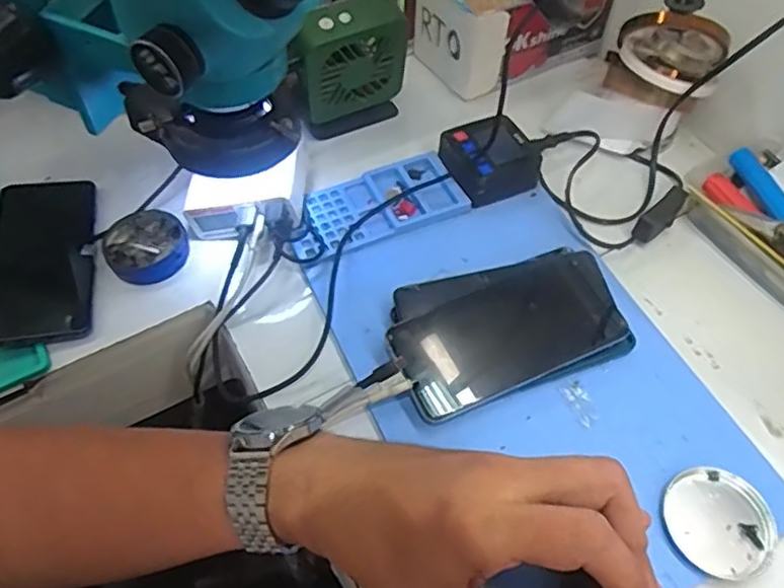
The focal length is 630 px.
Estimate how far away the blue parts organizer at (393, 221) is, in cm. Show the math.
Edges: (290, 245), (459, 187)
Actual span ≈ 14.9 cm
Span in the image = sqrt((459 - 290)^2 + (245 - 187)^2) = 179 px
Distance = focal length * actual span / span in the image = 630 * 14.9 / 179 = 52.4 cm
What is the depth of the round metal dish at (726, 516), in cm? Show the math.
Edges: (664, 525), (777, 525)
Actual span ≈ 6.9 cm
Span in the image = 777 - 664 = 113 px
Distance = focal length * actual span / span in the image = 630 * 6.9 / 113 = 38.5 cm
